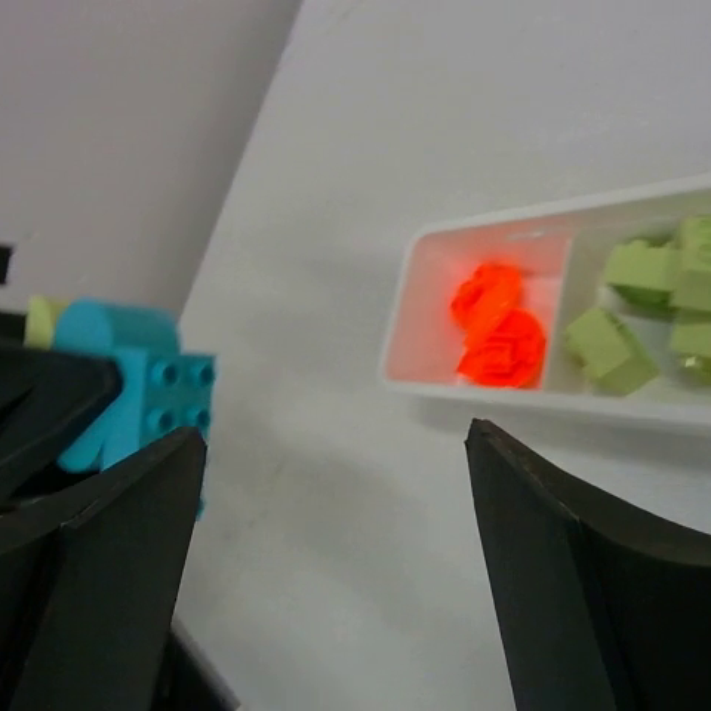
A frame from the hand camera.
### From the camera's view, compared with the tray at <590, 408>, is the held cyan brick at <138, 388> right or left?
Left.

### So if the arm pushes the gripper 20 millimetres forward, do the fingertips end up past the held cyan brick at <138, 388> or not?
No.

